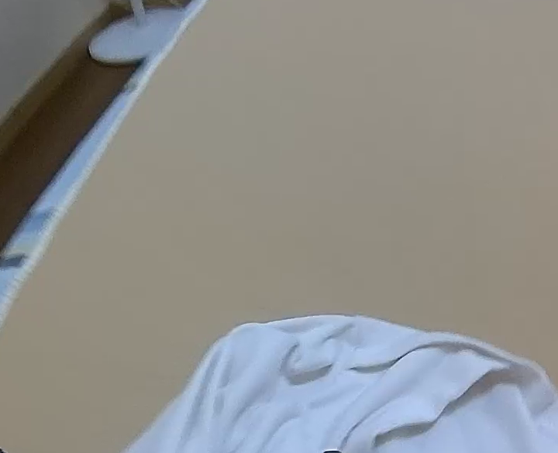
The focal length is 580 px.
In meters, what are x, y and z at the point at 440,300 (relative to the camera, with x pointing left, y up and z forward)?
(-0.104, -0.044, 0.363)

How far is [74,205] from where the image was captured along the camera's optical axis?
0.49 m

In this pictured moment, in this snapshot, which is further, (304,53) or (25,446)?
(304,53)

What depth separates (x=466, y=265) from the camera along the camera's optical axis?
382 mm

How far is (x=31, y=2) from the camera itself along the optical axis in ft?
5.82

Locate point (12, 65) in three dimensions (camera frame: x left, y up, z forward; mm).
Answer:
(839, 563, 1736)

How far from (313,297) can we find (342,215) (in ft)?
0.27

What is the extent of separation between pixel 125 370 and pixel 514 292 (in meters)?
0.26

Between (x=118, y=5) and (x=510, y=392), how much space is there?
231.9cm

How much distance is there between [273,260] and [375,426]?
0.522 feet

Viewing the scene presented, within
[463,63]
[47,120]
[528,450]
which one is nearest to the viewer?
[528,450]

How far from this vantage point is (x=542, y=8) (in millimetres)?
719

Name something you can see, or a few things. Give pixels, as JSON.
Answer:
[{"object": "small white garment", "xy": [346, 445]}]

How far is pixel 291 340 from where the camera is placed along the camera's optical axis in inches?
12.91

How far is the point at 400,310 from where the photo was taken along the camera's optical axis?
1.182 feet

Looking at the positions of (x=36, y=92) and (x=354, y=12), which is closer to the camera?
(x=354, y=12)

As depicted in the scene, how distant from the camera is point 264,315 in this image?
0.37 metres

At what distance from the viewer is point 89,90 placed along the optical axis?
6.332ft
